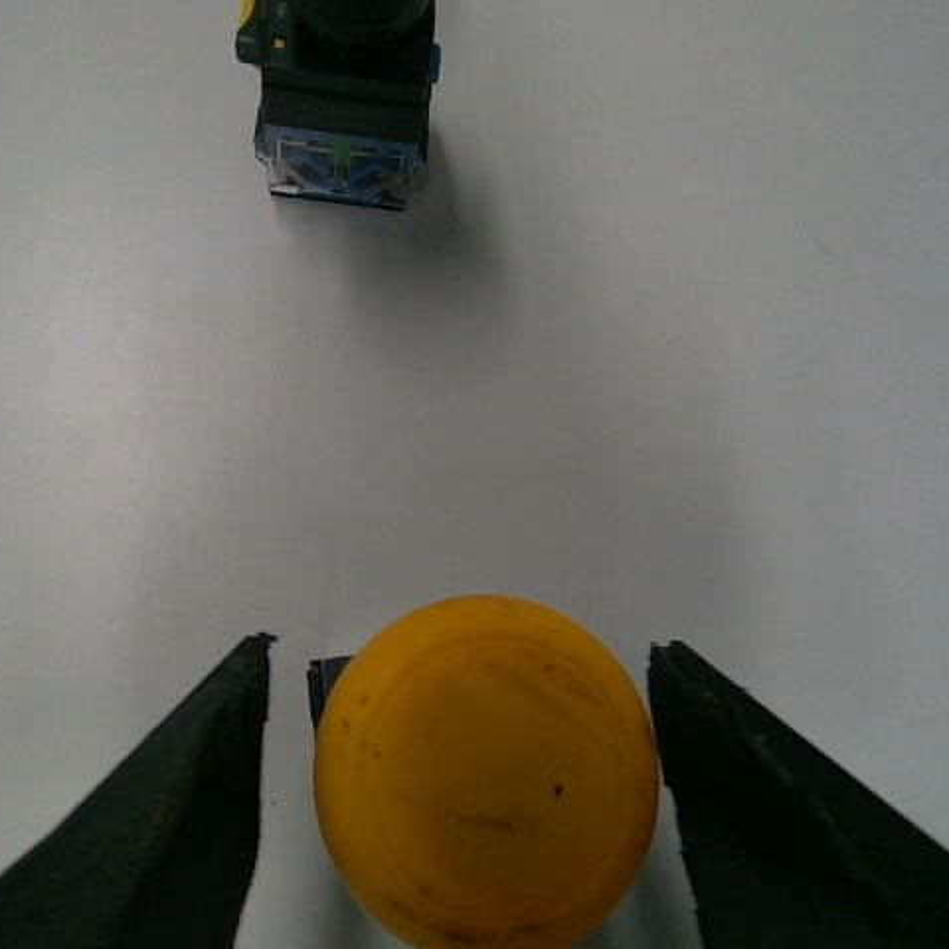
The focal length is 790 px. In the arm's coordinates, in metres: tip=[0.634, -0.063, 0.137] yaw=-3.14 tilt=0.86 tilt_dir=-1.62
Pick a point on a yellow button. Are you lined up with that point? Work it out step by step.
Yellow button: at (485, 774)
Where the gripper would land, going straight down: (444, 661)
Error right in the picture ≈ 0.002 m
Error up in the picture ≈ -0.013 m
Picture right, in the arm's axes = (cos(yaw), sin(yaw)) = (cos(-3.14), sin(-3.14)) = (-1.000, -0.002)
Picture up, in the arm's axes = (-sin(yaw), cos(yaw)) = (0.002, -1.000)
Move = error right × picture right + error up × picture up = 0.002 × (-1.000, -0.002) + (-0.013) × (0.002, -1.000) = (-0.002, 0.013) m
Target = tip + move = (0.634, -0.063) + (-0.002, 0.013) = (0.632, -0.050) m
Length of the move = √((-0.002)² + 0.013²) = 0.013 m
Lined up (within 0.02 m)? 0.013 < 0.02, so yes
